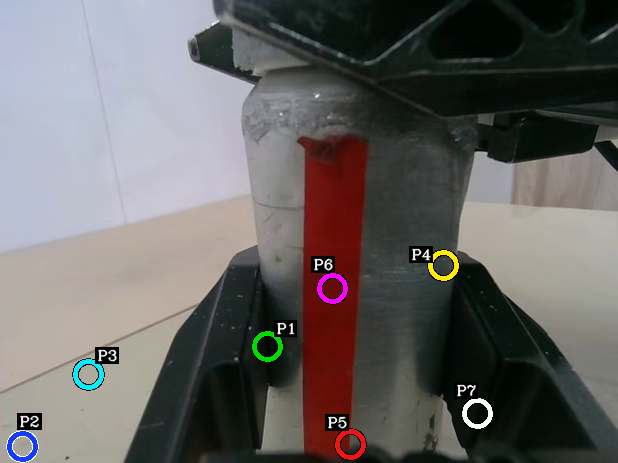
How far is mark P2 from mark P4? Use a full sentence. The direct distance between mark P2 and mark P4 works out to 22.6 cm.
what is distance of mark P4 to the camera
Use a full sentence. Looking through the camera, mark P4 is about 6.7 cm away.
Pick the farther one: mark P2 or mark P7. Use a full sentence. Ranking mark P2 and mark P7 by depth, the farther comes out as mark P2.
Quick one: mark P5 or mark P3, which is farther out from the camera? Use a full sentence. For mark P3 versus mark P5, the deeper object is mark P3.
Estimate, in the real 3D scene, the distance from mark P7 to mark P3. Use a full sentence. The vector from mark P7 to mark P3 has a length of 25.3 cm.
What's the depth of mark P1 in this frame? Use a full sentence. From where the picture was taken, mark P1 is about 7.6 cm away.
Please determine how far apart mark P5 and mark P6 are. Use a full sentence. The segment joining mark P5 and mark P6 has a length of 3.5 cm.
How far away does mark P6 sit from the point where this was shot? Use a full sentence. The image puts mark P6 at a depth of 6.5 cm.
